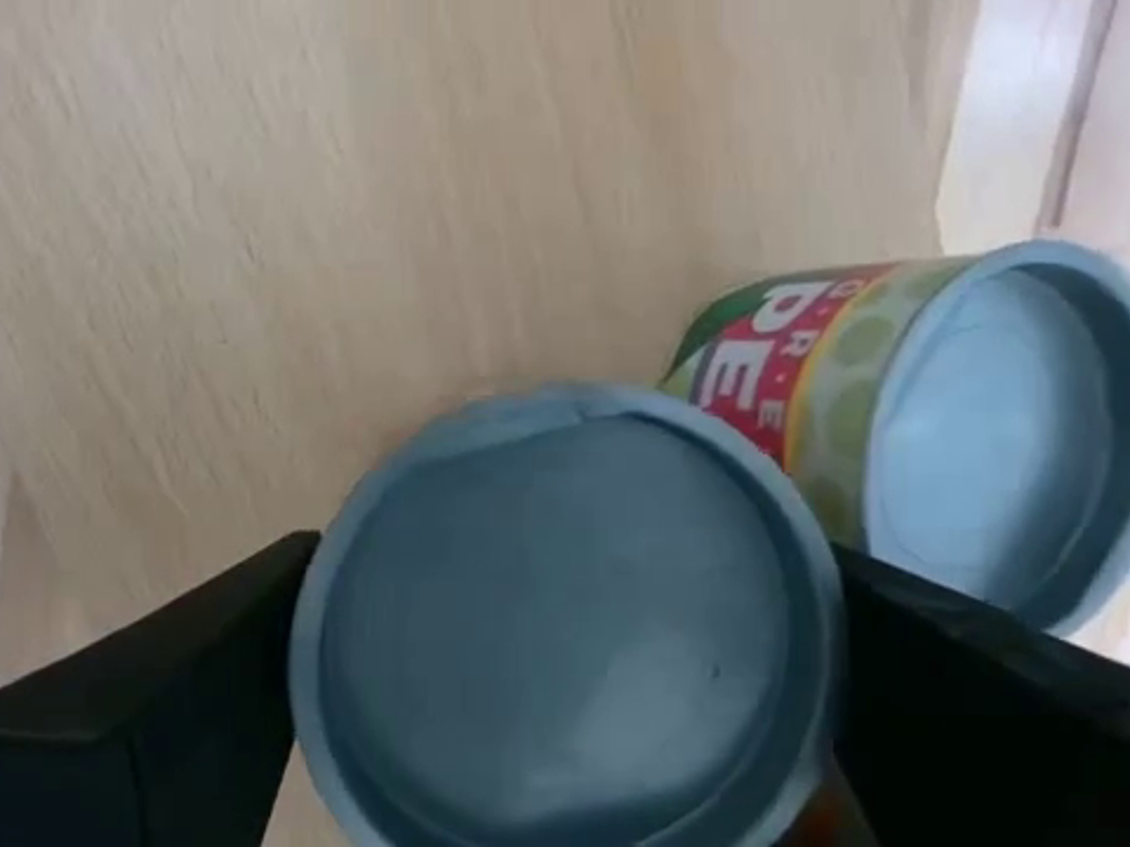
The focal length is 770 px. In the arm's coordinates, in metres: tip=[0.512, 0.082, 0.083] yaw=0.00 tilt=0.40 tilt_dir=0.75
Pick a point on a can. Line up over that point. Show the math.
Can: at (566, 624)
Spot straight below the gripper: (562, 557)
Offset right in the picture ~ -0.007 m
Offset up in the picture ~ -0.003 m
Picture right, in the arm's axes = (cos(yaw), sin(yaw)) = (cos(0.00), sin(0.00)) = (1.000, 0.000)
Picture up, in the arm's axes = (-sin(yaw), cos(yaw)) = (0.000, 1.000)
Move = offset right * picture right + offset up * picture up = -0.007 * (1.000, 0.000) + (-0.003) * (0.000, 1.000) = (-0.007, -0.003) m
Target = tip + move = (0.512, 0.082) + (-0.007, -0.003) = (0.505, 0.079) m
Distance to move = sqrt((-0.007)**2 + (-0.003)**2) = 0.008 m
Lined up already (within 0.02 m)? 0.008 < 0.02, so yes
